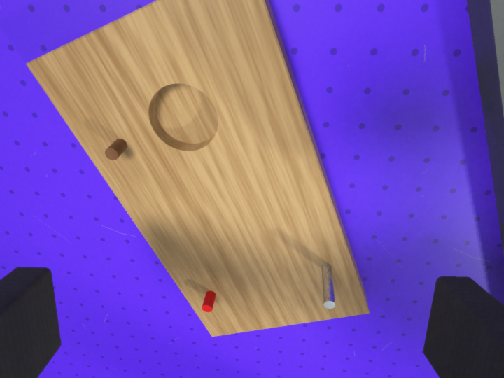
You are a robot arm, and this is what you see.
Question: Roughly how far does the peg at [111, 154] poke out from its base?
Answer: 0.8 centimeters

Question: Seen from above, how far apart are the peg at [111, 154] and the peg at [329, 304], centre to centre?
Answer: 9.3 centimeters

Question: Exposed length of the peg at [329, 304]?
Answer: 1.9 centimeters

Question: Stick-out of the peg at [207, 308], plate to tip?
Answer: 0.8 centimeters

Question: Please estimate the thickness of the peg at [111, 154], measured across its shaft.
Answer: 0.5 centimeters

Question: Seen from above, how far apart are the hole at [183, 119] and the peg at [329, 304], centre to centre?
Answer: 8.2 centimeters

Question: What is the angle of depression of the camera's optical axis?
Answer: 57°

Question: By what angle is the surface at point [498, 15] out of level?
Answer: 0°

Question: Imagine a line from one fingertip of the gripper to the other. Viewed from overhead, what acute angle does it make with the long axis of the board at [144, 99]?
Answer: 67°

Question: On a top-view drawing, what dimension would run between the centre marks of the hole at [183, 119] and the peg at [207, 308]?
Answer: 8.5 centimeters

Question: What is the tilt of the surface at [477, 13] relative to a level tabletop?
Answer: 90°

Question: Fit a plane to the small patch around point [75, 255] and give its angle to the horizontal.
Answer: 0°

